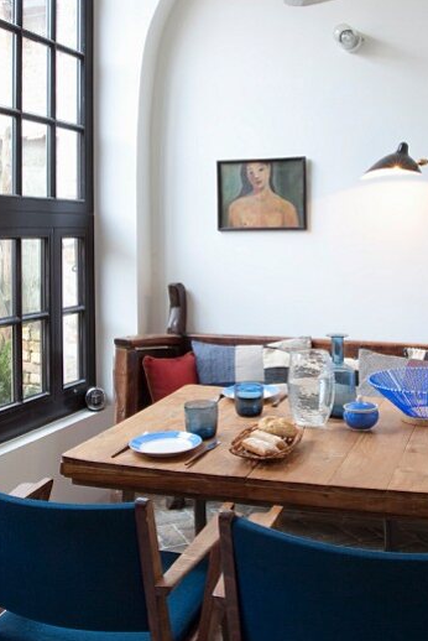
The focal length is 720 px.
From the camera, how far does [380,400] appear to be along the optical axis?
113 inches

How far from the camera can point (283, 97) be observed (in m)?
3.93

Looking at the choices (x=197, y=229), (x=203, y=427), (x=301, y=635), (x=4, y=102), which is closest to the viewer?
(x=301, y=635)

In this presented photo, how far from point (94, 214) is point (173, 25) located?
4.06 ft

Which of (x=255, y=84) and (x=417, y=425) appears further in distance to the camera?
(x=255, y=84)

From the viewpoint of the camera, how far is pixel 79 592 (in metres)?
1.57

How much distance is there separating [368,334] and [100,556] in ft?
8.67

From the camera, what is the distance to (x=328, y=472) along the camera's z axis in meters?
1.92

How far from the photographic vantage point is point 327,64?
3.82 m

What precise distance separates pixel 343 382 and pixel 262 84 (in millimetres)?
2173

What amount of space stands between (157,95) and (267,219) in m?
1.04

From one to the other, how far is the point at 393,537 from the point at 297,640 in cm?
195

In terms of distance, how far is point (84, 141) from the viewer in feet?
13.4

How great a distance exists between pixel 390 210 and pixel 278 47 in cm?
113

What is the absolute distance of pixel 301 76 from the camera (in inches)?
153

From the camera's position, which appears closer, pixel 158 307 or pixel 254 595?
pixel 254 595

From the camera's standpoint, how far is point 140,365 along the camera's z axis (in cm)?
394

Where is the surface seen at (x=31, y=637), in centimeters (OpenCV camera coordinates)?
(-42, 73, 180)

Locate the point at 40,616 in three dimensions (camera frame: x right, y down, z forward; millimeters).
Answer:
(-368, 621, 1646)

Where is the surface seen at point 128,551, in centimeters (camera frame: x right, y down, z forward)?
(-17, 45, 151)

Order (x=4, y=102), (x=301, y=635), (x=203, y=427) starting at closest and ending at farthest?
1. (x=301, y=635)
2. (x=203, y=427)
3. (x=4, y=102)

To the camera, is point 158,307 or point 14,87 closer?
point 14,87

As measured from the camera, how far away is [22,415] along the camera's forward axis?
365 centimetres
